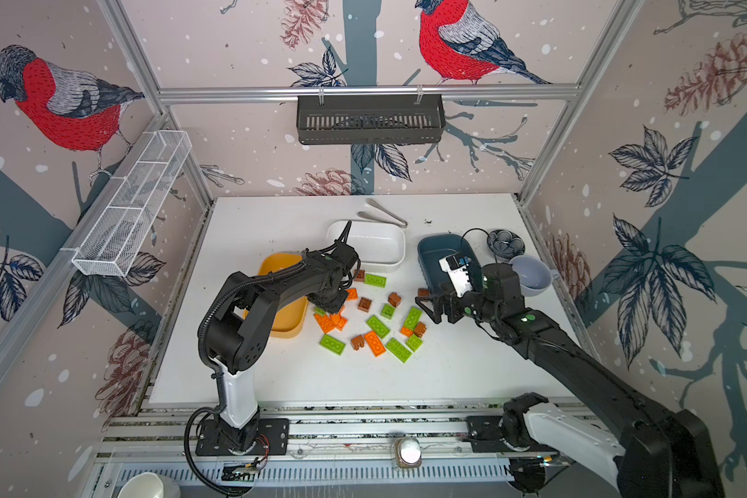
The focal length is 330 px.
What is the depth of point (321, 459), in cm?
72.0
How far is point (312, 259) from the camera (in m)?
0.70
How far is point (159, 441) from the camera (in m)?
0.75
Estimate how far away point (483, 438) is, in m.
0.73
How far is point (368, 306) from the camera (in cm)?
94.8
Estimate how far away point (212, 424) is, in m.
0.76
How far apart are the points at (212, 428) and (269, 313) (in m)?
0.46
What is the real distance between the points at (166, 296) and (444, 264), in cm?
83.5
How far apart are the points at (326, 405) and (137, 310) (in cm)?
55.6
